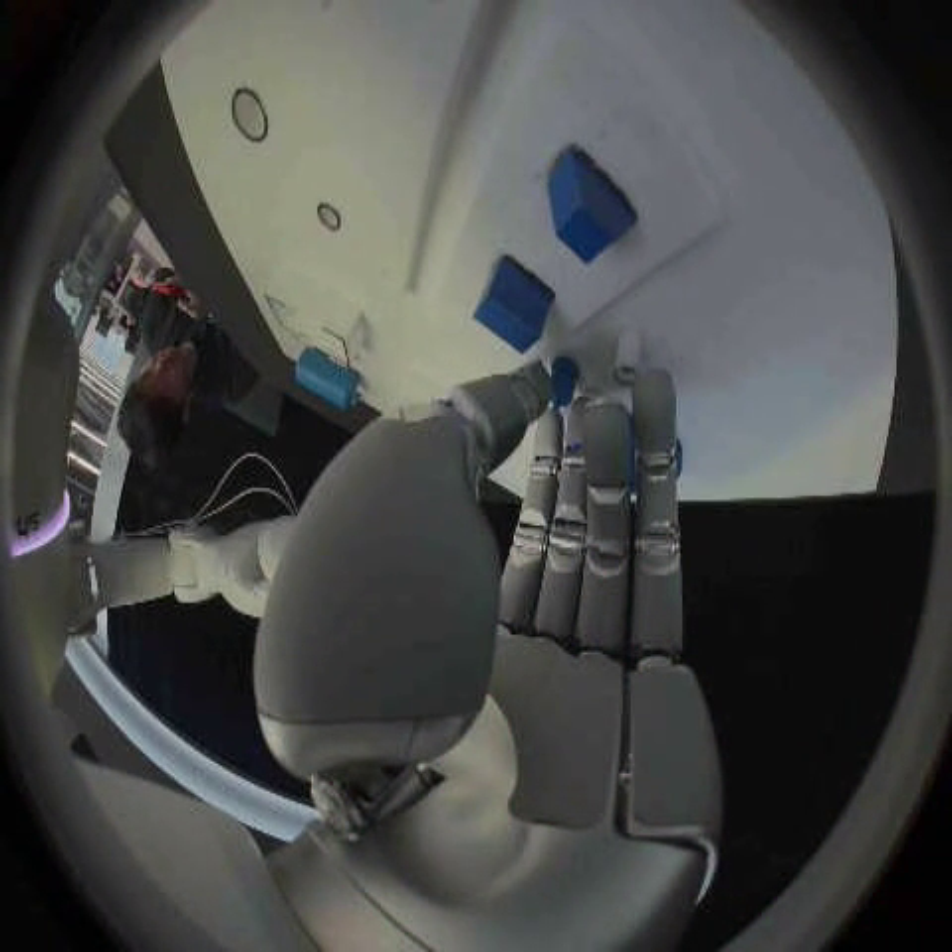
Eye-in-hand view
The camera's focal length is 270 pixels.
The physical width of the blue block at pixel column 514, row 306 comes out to 19 millimetres.
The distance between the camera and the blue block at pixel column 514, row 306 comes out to 77 millimetres.
